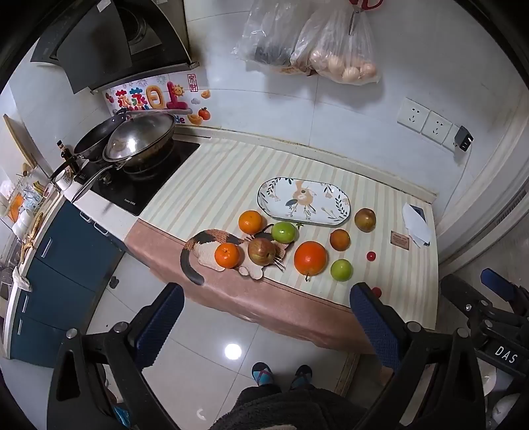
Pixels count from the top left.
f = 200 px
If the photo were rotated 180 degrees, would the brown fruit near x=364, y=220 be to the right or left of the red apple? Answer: left
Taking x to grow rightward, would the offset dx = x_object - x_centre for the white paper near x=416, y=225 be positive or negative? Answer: positive
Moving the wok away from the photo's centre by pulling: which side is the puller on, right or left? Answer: left
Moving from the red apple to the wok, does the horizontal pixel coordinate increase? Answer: no
